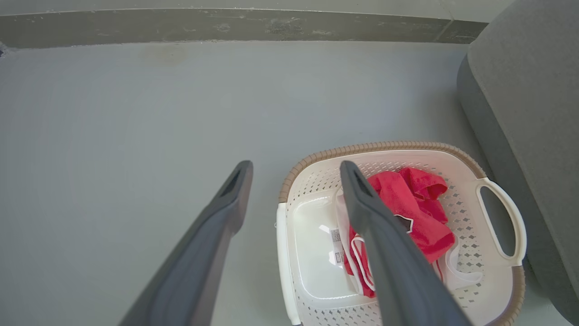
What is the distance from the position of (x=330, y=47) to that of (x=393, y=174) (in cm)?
36.8

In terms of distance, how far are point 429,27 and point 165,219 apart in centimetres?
73.2

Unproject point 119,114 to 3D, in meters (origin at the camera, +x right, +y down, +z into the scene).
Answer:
(-0.313, -0.076, 0.398)

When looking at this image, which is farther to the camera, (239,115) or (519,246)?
(239,115)

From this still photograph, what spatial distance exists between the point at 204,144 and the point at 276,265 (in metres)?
0.243

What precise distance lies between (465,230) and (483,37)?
35.6 cm

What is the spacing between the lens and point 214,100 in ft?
1.427

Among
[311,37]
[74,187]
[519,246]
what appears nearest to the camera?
[519,246]

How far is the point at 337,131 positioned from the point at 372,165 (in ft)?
0.505

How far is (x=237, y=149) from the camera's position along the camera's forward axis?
0.406m

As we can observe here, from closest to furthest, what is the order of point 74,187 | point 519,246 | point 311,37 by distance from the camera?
1. point 519,246
2. point 74,187
3. point 311,37

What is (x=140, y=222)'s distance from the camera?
341mm

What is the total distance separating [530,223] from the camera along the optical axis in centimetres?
34.4

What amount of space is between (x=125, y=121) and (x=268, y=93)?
27.2 cm

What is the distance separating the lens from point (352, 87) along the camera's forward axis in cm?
49.2

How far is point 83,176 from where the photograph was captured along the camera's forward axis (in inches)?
13.85

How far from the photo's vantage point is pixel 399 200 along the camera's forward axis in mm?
291

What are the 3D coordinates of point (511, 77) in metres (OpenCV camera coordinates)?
(0.375, -0.131, 0.347)

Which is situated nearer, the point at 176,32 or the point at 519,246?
the point at 519,246

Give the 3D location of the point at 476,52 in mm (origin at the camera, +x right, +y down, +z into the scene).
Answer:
(362, -199, 406)

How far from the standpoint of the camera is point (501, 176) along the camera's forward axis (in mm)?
393

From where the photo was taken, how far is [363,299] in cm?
32.9

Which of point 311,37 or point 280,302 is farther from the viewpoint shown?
point 311,37
